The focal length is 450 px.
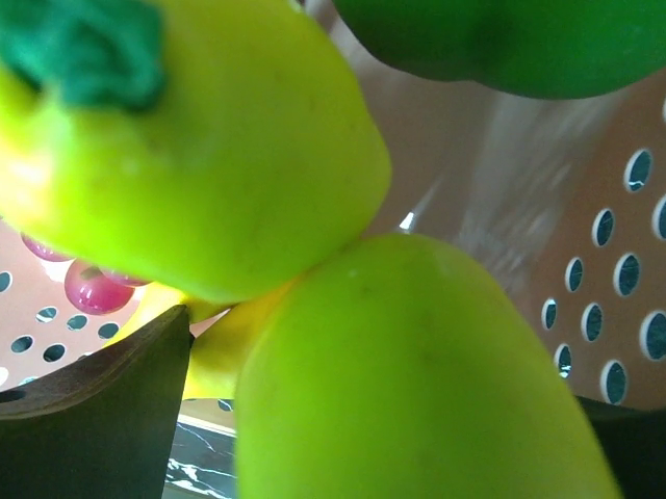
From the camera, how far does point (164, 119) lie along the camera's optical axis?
81mm

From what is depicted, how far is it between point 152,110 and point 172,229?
2.4cm

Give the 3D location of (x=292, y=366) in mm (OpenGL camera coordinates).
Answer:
(-8, -22, -86)

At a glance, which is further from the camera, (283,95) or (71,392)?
(283,95)

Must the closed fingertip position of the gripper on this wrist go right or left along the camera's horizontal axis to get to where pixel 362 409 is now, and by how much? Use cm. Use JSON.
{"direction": "right", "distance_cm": 2.0}

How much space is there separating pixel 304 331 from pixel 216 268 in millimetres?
26

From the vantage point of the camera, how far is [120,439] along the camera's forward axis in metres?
0.071

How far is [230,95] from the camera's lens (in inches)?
3.37

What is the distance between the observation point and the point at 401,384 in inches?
2.95

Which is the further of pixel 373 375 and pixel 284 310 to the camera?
pixel 284 310

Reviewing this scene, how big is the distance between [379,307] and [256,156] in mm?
40

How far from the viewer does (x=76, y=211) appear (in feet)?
0.270

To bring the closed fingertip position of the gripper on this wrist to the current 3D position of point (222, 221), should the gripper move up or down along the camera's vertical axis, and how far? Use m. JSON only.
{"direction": "up", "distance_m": 0.026}

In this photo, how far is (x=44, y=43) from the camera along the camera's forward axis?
73 mm

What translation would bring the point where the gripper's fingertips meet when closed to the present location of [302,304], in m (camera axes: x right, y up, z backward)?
(0.009, 0.009, 0.052)

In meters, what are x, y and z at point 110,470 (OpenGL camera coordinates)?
(-0.035, -0.034, -0.067)

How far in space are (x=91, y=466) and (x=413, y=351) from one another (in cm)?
5.2

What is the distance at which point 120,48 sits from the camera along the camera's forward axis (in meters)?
0.074

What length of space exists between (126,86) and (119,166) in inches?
0.56

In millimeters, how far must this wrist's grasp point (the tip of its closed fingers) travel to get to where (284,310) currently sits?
50

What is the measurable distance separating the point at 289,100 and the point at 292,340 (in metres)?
0.049

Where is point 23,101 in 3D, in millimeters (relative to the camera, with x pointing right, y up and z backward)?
(-56, 27, -77)

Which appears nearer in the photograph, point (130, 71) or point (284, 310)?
point (130, 71)

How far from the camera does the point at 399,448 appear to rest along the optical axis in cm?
6.9

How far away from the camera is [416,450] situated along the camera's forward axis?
0.067m
